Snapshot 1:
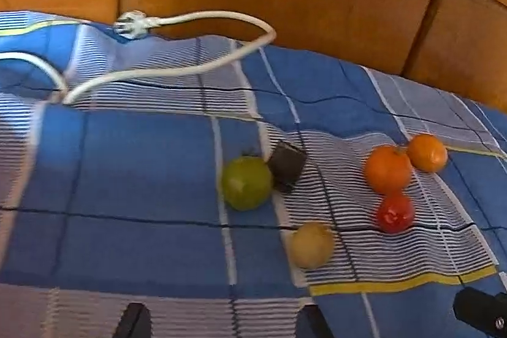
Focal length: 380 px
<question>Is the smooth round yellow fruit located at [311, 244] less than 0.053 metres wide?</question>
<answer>Yes</answer>
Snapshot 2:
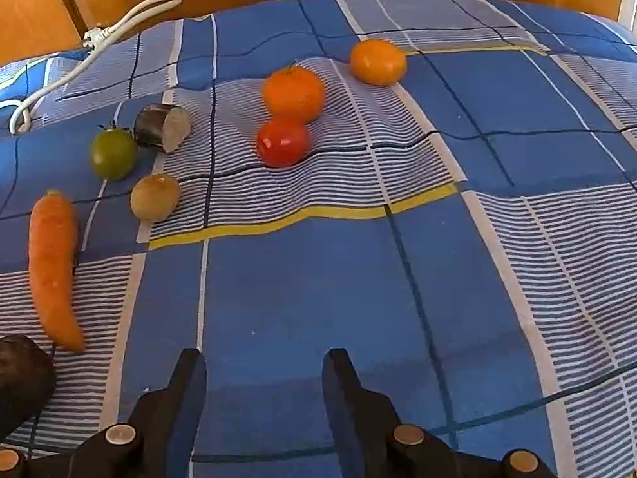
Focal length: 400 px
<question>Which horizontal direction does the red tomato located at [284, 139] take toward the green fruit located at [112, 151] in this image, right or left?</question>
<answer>left</answer>
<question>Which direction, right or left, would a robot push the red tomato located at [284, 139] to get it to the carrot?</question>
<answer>left</answer>
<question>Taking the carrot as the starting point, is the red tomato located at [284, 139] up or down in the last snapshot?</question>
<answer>up</answer>
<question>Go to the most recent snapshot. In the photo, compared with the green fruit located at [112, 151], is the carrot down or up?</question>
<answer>down</answer>
